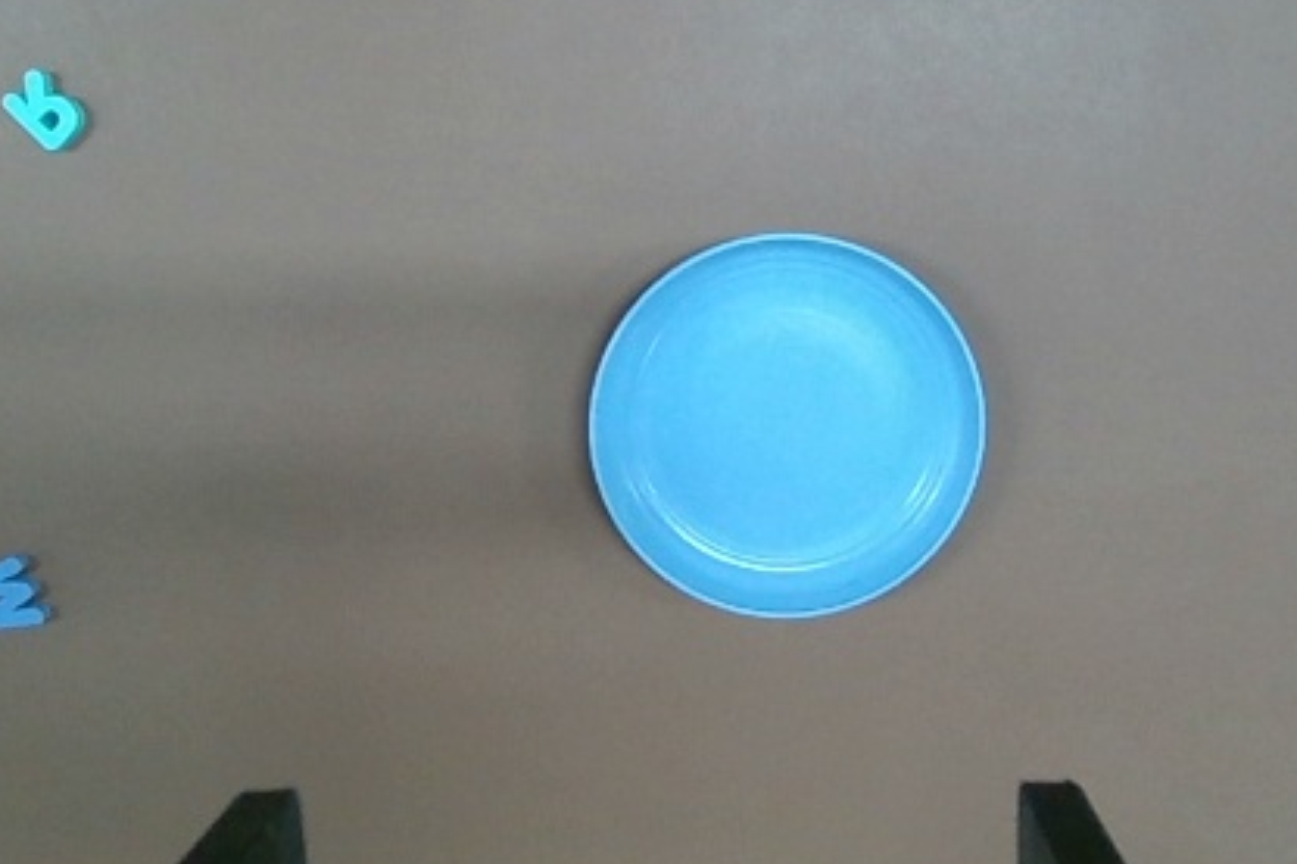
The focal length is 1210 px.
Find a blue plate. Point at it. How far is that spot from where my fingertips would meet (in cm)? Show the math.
Where the fingertips would meet: at (666, 800), depth ≈ 16.4 cm
Blue plate: at (790, 416), depth ≈ 62.0 cm
Ahead = object depth - fingertip depth = 62.0 - 16.4 = 45.6 cm
Right of the fingertips ≈ 3.4 cm
Down from the fingertips ≈ -3.1 cm
Straight-line distance = sqrt(ahead^2 + right^2 + down^2) = sqrt(45.6^2 + 3.4^2 + (-3.1)^2) = 45.8 cm
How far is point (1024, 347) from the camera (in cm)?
61.9
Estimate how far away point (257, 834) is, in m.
0.14
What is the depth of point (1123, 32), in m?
0.59
